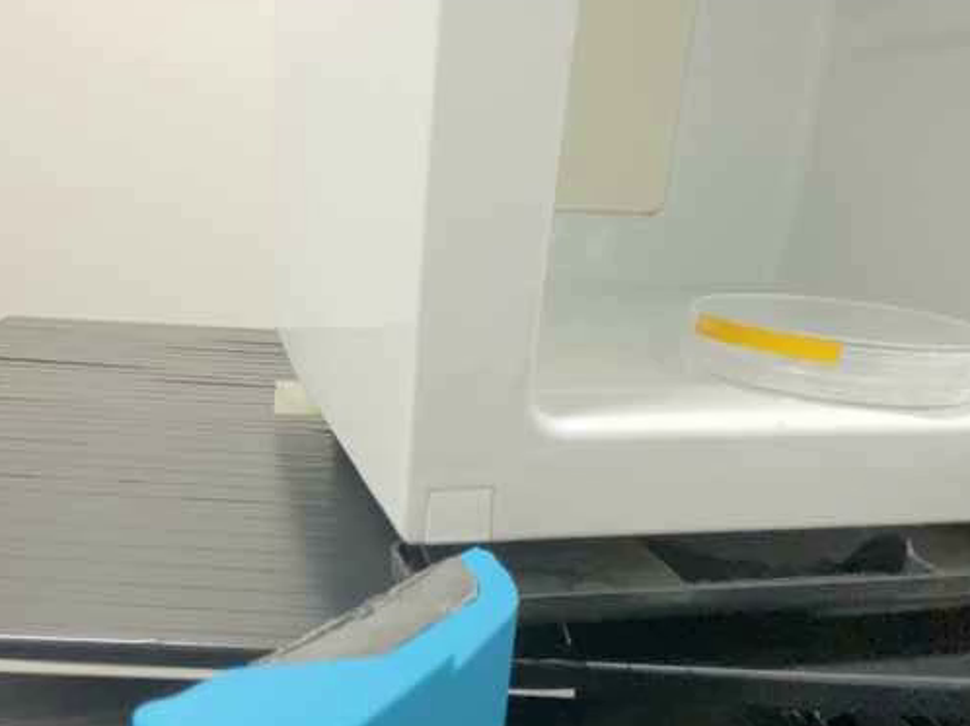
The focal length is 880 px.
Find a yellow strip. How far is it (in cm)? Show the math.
Location: (729, 331)
Edges: (695, 325), (840, 355)
Size in the image = sqrt((840 - 695)^2 + (355 - 325)^2) = 148 px
Actual size ≈ 4.7 cm
Depth = focal length * actual size / size in the image = 880 * 4.7 / 148 = 27.9 cm
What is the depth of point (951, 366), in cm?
25.6
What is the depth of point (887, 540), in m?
0.270
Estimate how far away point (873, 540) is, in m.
0.272
